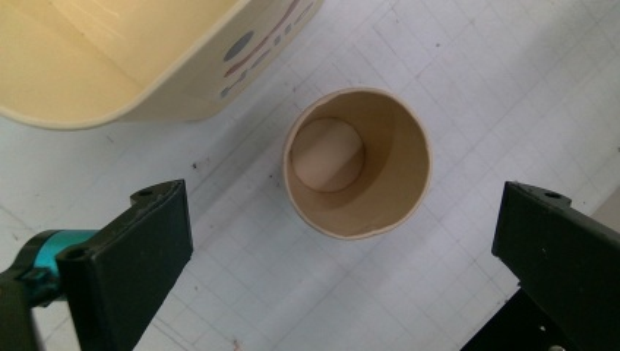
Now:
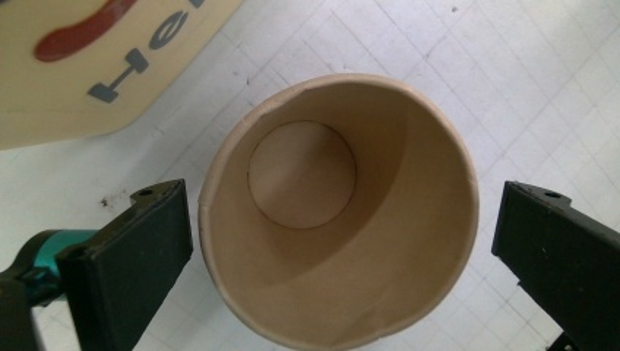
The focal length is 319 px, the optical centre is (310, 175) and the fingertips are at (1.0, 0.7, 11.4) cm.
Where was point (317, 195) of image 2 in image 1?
[337, 169]
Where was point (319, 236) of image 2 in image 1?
[338, 196]
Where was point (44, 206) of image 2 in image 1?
[156, 166]
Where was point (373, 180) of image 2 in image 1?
[375, 159]
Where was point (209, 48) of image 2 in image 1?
[270, 67]
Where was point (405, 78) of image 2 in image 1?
[402, 91]
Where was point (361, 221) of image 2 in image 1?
[366, 186]
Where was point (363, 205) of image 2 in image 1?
[367, 178]
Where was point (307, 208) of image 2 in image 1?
[330, 178]
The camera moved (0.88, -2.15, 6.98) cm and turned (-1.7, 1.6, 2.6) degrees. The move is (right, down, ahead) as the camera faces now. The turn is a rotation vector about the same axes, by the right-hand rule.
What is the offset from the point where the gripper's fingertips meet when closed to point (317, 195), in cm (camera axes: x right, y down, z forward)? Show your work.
In image 1: (337, 169)
Lens distortion: small
Corrected for the turn = (337, 169) rotated by (1.7, -1.6, -2.6) degrees = (328, 159)
Shift in y = 159 - 195 = -36 px
Pixels from centre = 159 - 175 = -16 px
Depth = (focal length · move down - pixels from centre · move ahead) / shift = (319 · (-2.15) - (-16) · 6.98) / (-36) = (-685.85 - (-111.68)) / (-36) = -574.17 / (-36) = 15.9 cm
Right of the camera = (x - centre x) · depth / focal length = (317 - 310) · 15.9 / 319 = 0.3 cm
Down from the camera = (y - centre y) · depth / focal length = (195 - 175) · 15.9 / 319 = 1.0 cm
Offset = (right, down, depth) - fingertips = (0.3, 1.0, 15.9) - (1.0, 0.7, 11.4) = (-0.7, 0.3, 4.5) cm
Between the fingers? no
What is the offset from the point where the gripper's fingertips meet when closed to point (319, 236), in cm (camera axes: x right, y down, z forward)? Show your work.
In image 1: (338, 196)
Lens distortion: small
Corrected for the turn = (338, 196) rotated by (1.7, -1.6, -2.6) degrees = (330, 185)
Shift in y = 185 - 236 = -51 px
Pixels from centre = 185 - 175 = 10 px
Depth = (focal length · move down - pixels from centre · move ahead) / shift = (319 · (-2.15) - 10 · 6.98) / (-51) = (-685.85 - 69.8) / (-51) = -755.65 / (-51) = 14.8 cm
Right of the camera = (x - centre x) · depth / focal length = (319 - 310) · 14.8 / 319 = 0.4 cm
Down from the camera = (y - centre y) · depth / focal length = (236 - 175) · 14.8 / 319 = 2.8 cm
Offset = (right, down, depth) - fingertips = (0.4, 2.8, 14.8) - (1.0, 0.7, 11.4) = (-0.6, 2.1, 3.4) cm
Between the fingers? no
